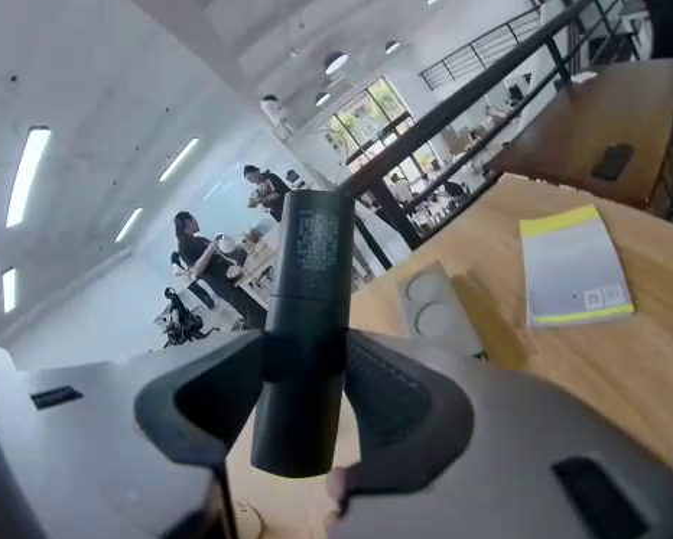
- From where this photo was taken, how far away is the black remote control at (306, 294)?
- Roughly 0.1 m.
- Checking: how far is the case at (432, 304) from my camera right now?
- It's 0.4 m away.
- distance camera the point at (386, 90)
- I'd say 5.3 m.
